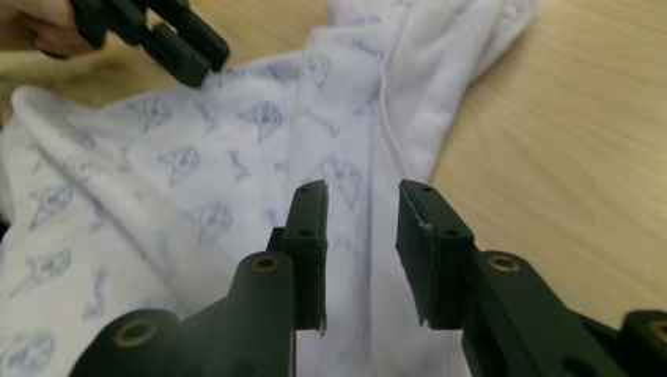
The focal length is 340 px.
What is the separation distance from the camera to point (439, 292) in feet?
0.25

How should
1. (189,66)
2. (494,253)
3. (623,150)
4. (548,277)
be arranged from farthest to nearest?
(189,66), (623,150), (548,277), (494,253)

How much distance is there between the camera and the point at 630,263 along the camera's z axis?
0.15m

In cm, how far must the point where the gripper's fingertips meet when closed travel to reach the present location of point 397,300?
5.3

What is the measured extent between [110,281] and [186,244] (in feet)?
0.13

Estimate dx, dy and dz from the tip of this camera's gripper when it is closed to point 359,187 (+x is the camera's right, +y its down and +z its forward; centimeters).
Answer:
(0.5, -0.7, 6.9)

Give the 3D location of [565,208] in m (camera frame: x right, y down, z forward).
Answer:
(0.117, 0.010, 0.171)

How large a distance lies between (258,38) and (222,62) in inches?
2.61

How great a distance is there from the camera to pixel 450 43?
0.21 m

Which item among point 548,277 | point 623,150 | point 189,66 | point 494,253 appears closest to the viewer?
point 494,253

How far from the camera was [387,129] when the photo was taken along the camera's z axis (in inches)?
7.48

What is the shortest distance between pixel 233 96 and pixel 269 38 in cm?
8.5

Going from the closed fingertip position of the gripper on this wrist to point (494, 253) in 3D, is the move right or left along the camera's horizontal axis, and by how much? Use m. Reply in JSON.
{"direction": "right", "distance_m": 0.025}

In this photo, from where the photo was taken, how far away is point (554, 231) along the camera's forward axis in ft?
0.54

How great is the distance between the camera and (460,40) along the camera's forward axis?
0.21 m

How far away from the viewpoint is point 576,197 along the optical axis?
173mm

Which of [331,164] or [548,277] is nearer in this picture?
[548,277]

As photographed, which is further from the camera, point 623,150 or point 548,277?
point 623,150

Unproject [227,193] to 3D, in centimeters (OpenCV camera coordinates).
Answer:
(-6.1, 0.3, 19.7)

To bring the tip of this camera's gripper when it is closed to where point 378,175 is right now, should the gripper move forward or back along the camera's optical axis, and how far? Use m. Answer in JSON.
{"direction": "forward", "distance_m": 0.066}

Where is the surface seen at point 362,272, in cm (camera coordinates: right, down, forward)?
(1.4, 4.0, 16.0)

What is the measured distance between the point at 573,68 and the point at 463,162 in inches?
4.40

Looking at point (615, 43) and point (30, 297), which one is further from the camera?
point (615, 43)

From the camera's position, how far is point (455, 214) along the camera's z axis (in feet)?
0.27

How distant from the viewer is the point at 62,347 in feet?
0.48

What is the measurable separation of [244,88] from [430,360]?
198 millimetres

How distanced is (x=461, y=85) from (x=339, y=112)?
0.251ft
